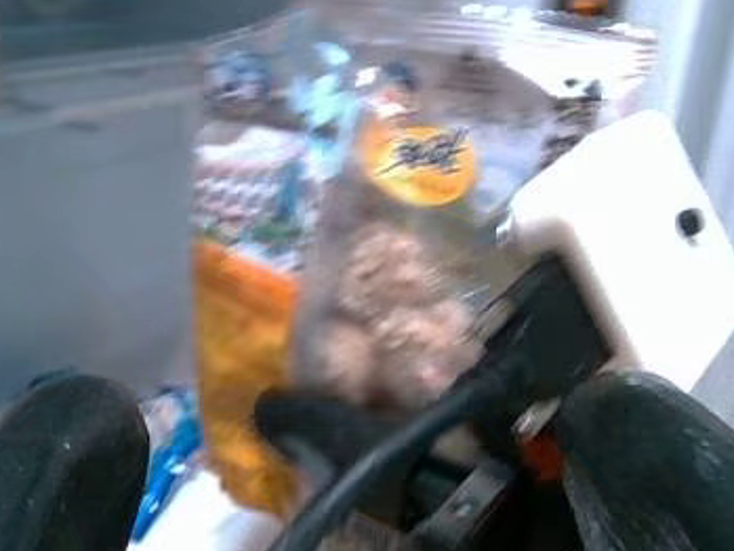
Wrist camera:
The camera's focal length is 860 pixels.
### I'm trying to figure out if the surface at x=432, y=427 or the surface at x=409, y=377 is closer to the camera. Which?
The surface at x=432, y=427, I think.

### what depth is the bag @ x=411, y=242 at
Estimated at 218 mm.

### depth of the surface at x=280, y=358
I'd estimate 242 mm.

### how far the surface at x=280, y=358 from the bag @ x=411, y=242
53 mm

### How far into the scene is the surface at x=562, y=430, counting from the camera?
I'd say 102 mm.

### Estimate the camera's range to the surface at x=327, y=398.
232 mm or so.

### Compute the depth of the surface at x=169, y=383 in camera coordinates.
It's about 483 mm away.

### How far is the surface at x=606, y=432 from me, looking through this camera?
Estimated at 91 mm.

